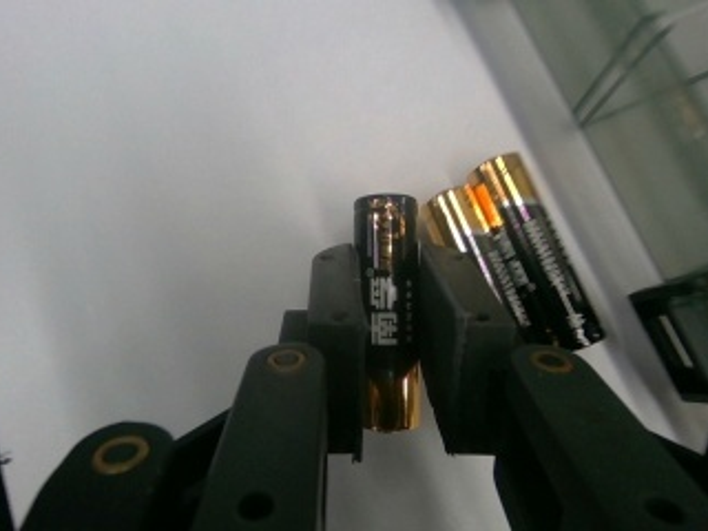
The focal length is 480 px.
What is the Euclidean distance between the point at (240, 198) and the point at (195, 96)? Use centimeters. Roughly 3.5 cm.
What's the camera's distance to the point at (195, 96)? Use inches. Roughly 5.5 in.
